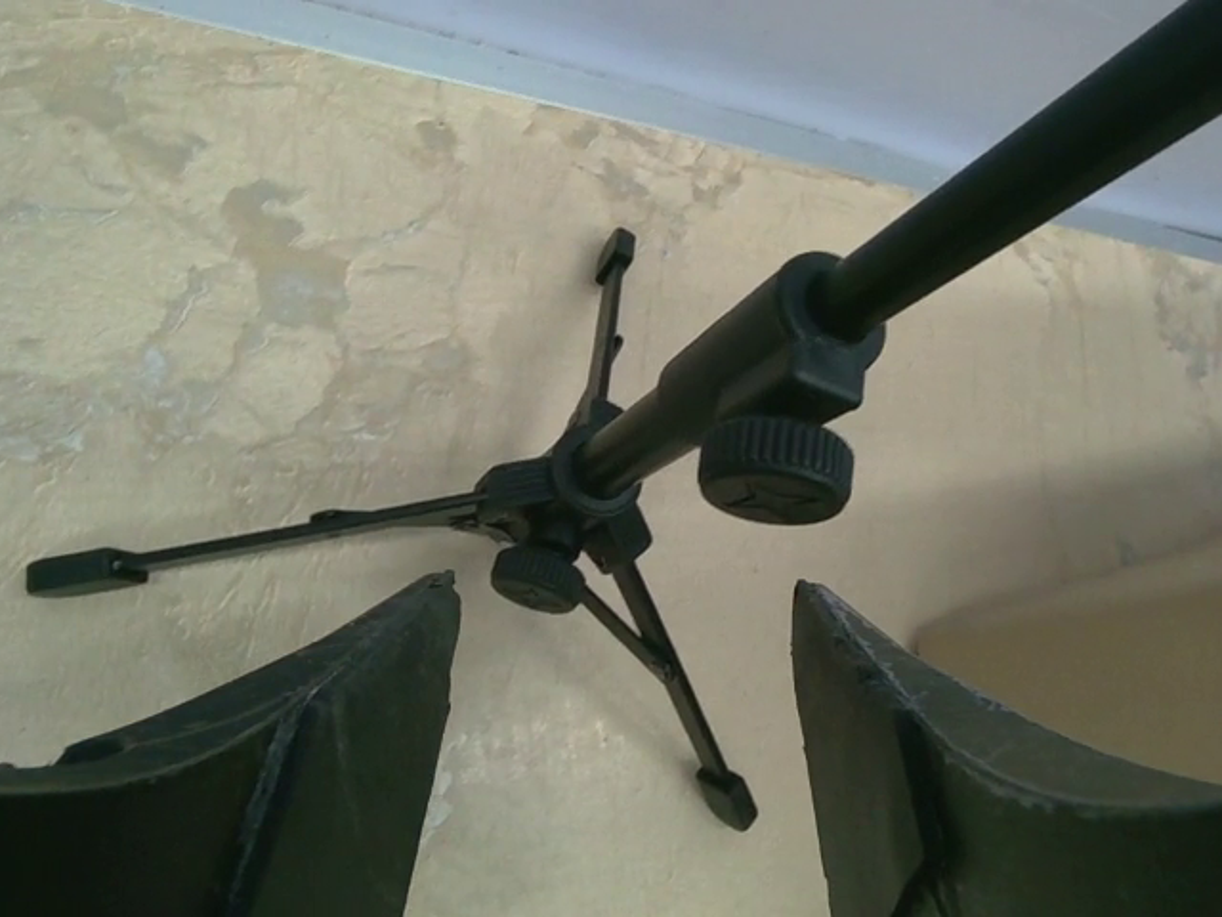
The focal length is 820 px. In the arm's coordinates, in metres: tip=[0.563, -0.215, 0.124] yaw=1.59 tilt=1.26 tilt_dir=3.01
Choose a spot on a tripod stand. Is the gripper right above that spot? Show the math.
Tripod stand: pixel (745, 383)
Going straight down, the gripper lands at: (477, 670)
Offset right in the image ≈ -0.001 m
Offset up in the image ≈ 0.024 m
Image right, in the arm's axes = (cos(yaw), sin(yaw)) = (cos(1.59), sin(1.59)) = (-0.019, 1.000)
Image up, in the arm's axes = (-sin(yaw), cos(yaw)) = (-1.000, -0.019)
Move = offset right × image right + offset up × image up = -0.001 × (-0.019, 1.000) + 0.024 × (-1.000, -0.019) = (-0.024, -0.001) m
New position = tip + move = (0.563, -0.215) + (-0.024, -0.001) = (0.539, -0.216) m
Distance to move = √((-0.024)² + (-0.001)²) = 0.024 m
Lined up (within 0.02 m)? 0.024 ≥ 0.02, so no
